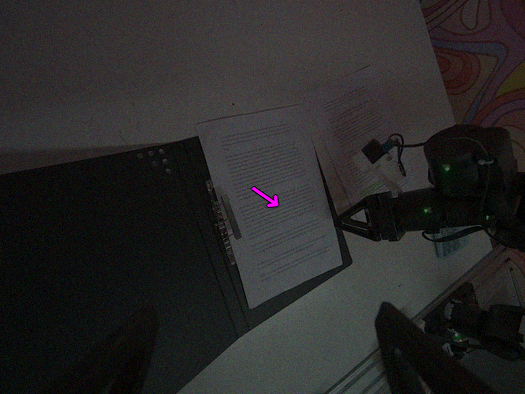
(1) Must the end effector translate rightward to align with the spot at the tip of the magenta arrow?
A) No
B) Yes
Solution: B
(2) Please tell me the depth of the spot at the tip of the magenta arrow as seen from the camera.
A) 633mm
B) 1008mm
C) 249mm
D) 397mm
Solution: D
